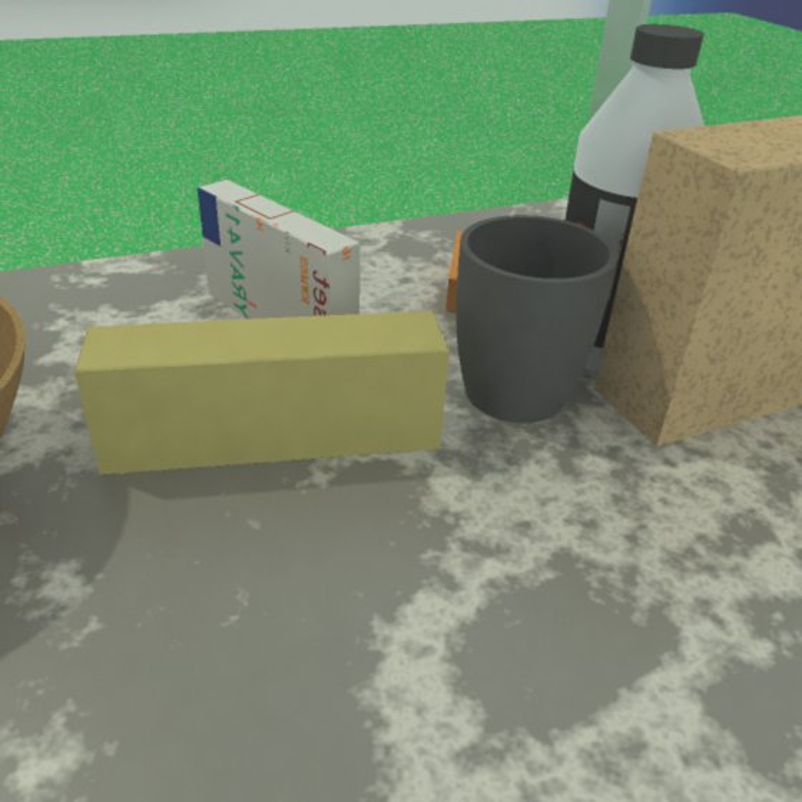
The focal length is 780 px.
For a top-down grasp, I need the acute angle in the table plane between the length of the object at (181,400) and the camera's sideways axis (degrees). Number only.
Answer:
10
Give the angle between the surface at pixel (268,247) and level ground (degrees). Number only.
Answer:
90
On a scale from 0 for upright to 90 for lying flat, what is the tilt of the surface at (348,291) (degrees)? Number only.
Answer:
0
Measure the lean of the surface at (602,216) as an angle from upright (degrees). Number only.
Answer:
0
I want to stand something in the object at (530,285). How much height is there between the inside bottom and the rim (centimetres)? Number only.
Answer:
8
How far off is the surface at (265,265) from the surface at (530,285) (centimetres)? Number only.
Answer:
16
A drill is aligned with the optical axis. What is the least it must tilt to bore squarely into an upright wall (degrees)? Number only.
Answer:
36
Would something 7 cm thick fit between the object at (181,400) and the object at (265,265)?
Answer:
No.
